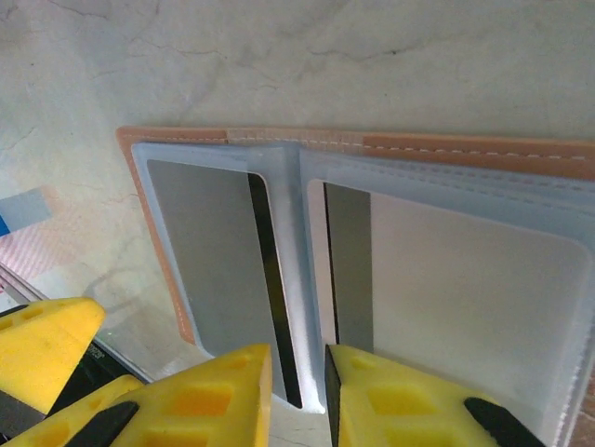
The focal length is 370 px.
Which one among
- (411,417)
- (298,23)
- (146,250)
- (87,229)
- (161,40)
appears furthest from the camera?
(87,229)

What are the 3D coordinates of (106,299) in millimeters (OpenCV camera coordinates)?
(-128, 51, 250)

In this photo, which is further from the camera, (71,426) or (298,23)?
(71,426)

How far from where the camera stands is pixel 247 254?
107 millimetres

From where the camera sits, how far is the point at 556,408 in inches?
2.96

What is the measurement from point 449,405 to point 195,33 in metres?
0.106

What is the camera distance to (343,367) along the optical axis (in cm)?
7.5

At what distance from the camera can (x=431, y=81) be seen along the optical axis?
6.9cm

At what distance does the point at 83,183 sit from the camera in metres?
0.191

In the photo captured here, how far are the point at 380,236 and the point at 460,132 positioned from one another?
27 mm

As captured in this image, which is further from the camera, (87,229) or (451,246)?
(87,229)

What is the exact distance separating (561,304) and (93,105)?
17.0cm

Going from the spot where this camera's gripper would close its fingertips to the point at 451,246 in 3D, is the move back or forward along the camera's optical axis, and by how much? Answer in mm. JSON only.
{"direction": "back", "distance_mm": 19}

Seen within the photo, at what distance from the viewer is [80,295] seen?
289 millimetres

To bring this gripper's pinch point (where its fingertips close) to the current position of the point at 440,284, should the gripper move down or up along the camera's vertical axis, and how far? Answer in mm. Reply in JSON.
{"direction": "up", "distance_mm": 22}

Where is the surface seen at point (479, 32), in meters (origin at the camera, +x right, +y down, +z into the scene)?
(0.032, -0.033, 0.062)

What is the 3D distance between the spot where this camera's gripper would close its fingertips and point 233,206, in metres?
0.045

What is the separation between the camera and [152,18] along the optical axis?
10.8 centimetres

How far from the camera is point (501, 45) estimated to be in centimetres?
6.0

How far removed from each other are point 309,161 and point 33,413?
20.3cm

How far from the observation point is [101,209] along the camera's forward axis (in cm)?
19.0

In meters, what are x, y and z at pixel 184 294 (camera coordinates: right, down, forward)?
(-0.043, 0.028, 0.146)

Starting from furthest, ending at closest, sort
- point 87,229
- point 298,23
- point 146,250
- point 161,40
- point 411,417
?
point 87,229 > point 146,250 > point 161,40 > point 298,23 > point 411,417

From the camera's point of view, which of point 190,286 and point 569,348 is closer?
point 569,348

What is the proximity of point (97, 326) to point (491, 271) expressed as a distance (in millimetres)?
198

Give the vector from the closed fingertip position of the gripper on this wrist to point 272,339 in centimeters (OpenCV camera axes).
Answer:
(-0.8, 0.2, 2.5)

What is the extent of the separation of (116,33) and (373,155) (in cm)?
10.0
